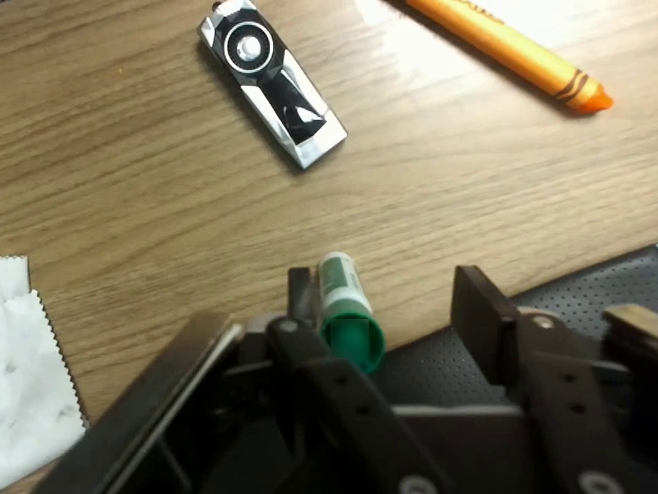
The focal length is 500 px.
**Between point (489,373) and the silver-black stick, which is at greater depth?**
the silver-black stick

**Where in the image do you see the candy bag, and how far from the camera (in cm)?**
I can't tell, because I don't see any candy bag.

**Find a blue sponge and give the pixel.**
I can't tell, because I don't see any blue sponge.

